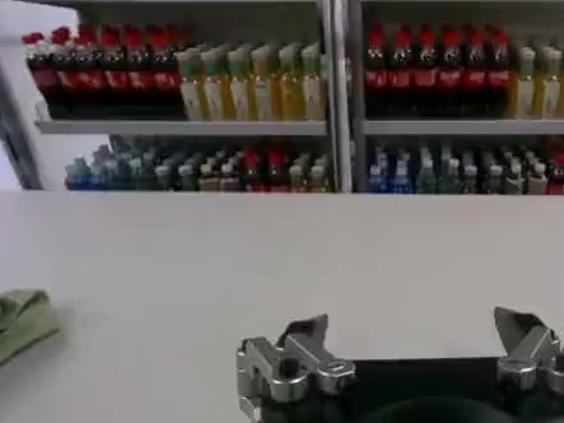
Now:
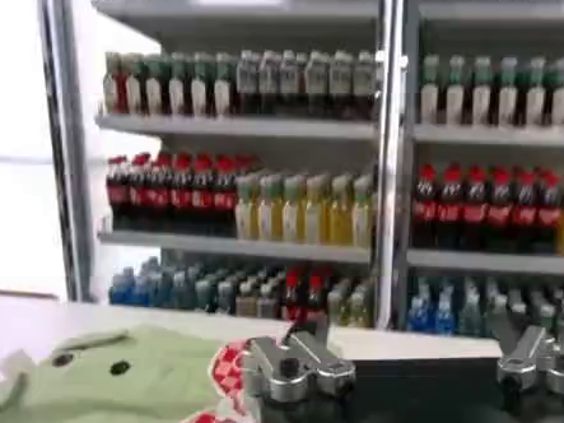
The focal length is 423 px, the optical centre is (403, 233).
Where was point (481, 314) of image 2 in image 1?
[437, 177]
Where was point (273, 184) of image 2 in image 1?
[216, 58]
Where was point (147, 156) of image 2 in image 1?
[66, 32]
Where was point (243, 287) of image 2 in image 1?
[204, 168]
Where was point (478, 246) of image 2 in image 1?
[430, 112]
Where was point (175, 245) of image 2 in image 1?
[123, 131]
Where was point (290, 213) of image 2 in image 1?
[240, 89]
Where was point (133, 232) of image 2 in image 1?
[74, 120]
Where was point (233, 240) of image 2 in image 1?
[184, 121]
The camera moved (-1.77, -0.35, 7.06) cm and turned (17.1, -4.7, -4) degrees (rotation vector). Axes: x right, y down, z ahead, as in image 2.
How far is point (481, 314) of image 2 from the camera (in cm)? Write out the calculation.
Match in image 1: (437, 177)
Lens distortion: small
Without the rotation = (437, 177) rotated by (-17.1, 4.7, 4) degrees = (472, 308)
Parallax in x = 472 − 481 = -9 px, too small to triangulate
Estimated depth ≈ 126.4 cm
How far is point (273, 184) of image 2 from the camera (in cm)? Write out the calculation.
Match in image 1: (216, 58)
Lens distortion: small
Without the rotation = (216, 58) rotated by (-17.1, 4.7, 4) degrees = (275, 186)
Parallax in x = 275 − 273 = 2 px, too small to triangulate
Estimated depth ≈ 127.8 cm
